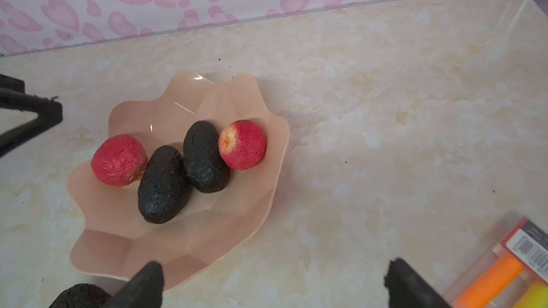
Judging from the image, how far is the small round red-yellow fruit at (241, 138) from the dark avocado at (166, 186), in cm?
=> around 9.5 centimeters
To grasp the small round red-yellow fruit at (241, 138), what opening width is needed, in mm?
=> around 52 millimeters
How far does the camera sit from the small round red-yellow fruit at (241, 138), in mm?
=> around 288 millimeters
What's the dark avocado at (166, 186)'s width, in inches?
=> around 2.1 inches
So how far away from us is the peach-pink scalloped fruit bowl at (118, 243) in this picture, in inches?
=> around 11.0 inches
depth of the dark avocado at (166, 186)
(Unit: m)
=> around 0.293 meters
